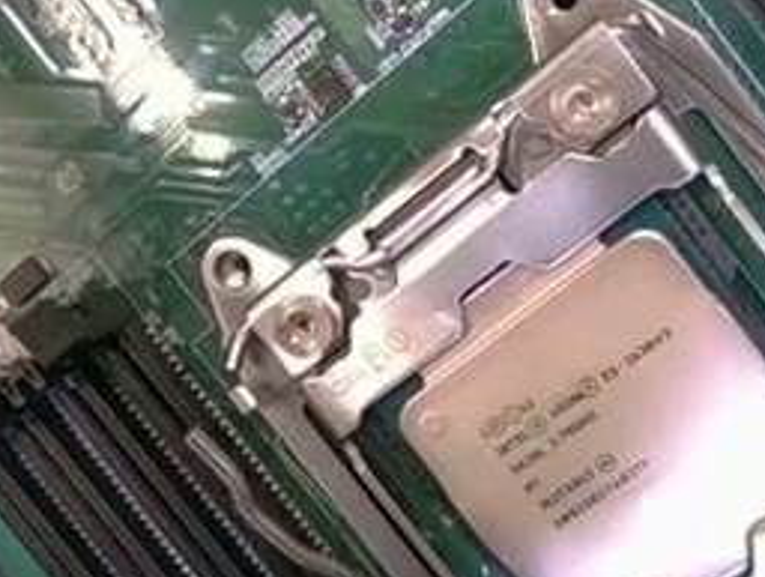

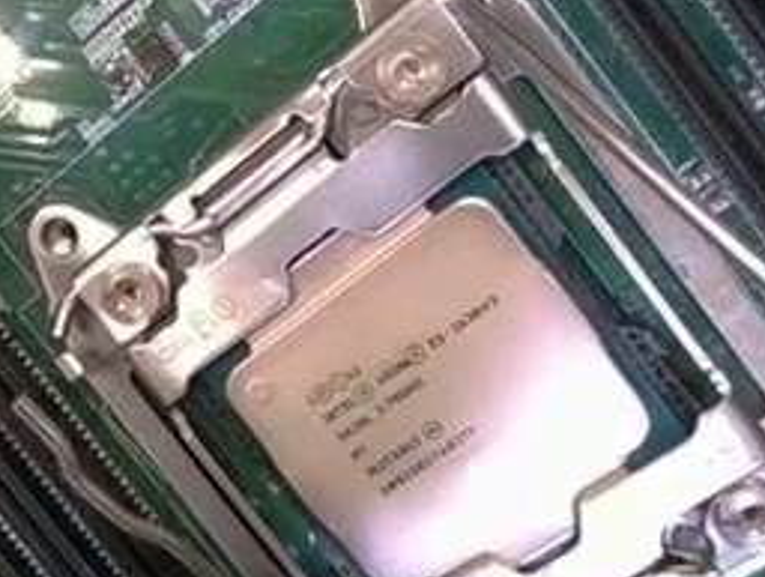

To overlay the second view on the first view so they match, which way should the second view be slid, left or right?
right
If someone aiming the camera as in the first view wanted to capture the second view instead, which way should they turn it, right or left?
right
